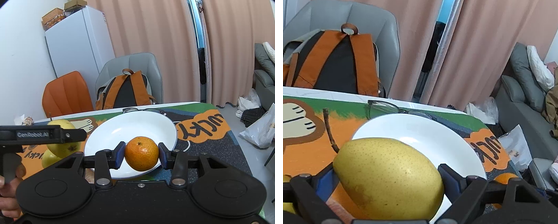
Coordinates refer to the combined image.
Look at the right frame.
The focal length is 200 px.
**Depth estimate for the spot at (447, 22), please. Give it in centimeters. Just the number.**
148.2

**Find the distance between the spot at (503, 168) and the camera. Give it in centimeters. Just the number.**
37.6

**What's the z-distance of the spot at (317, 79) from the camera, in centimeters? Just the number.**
53.3

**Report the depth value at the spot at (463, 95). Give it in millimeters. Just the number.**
1946

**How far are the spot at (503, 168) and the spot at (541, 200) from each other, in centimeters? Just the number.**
33.3

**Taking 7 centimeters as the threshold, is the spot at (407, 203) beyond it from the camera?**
Yes

